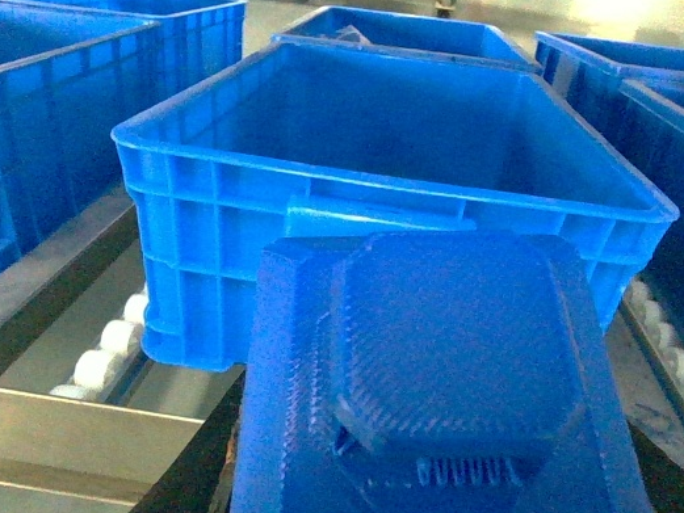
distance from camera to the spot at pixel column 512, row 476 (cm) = 6.0
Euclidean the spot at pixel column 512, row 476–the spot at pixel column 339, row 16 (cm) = 111.2
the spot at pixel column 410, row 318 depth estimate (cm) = 6.4
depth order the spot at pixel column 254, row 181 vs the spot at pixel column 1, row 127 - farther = spot at pixel column 1, row 127
